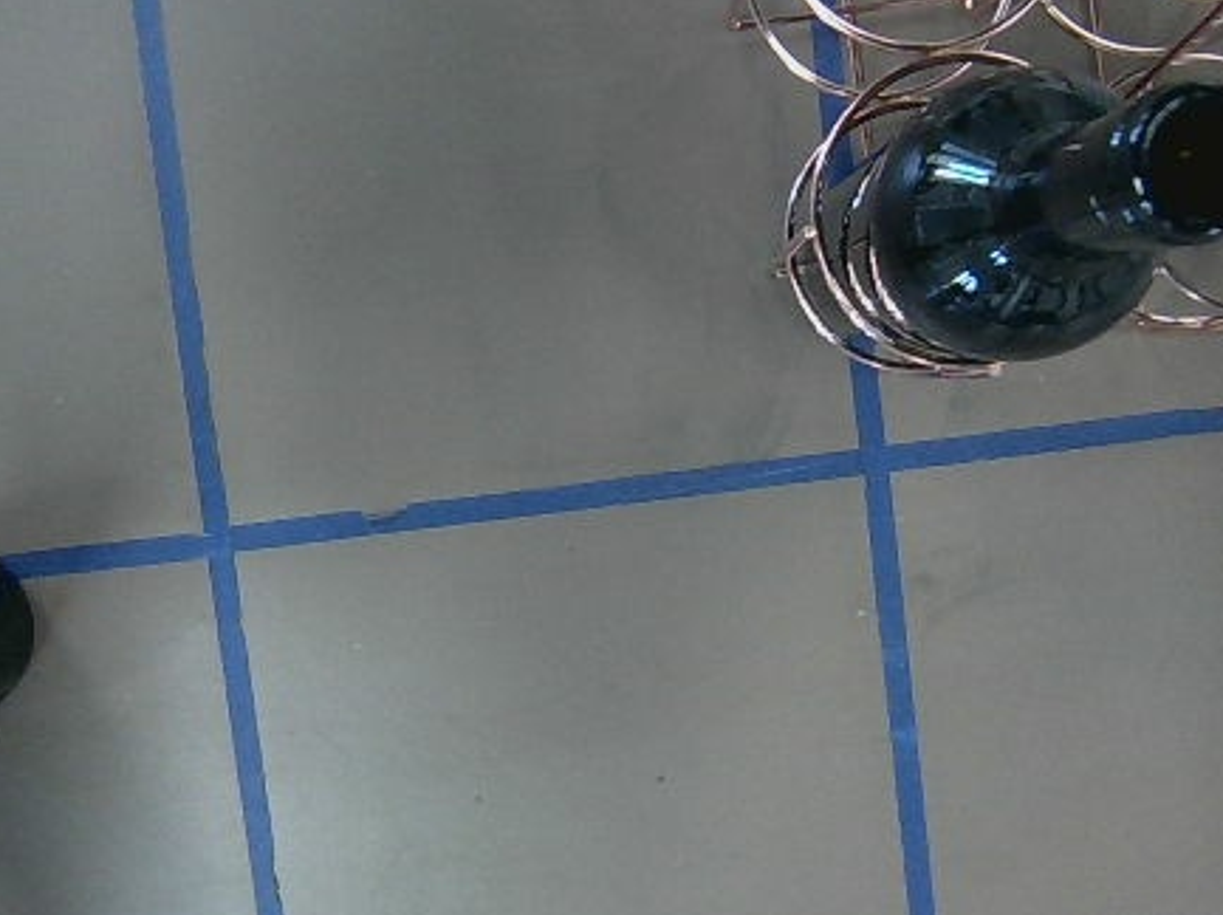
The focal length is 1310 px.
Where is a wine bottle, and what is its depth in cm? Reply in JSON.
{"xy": [1015, 216], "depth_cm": 28.7}
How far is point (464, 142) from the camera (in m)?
0.47
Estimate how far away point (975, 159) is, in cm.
30.5
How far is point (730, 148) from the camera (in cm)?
47.4
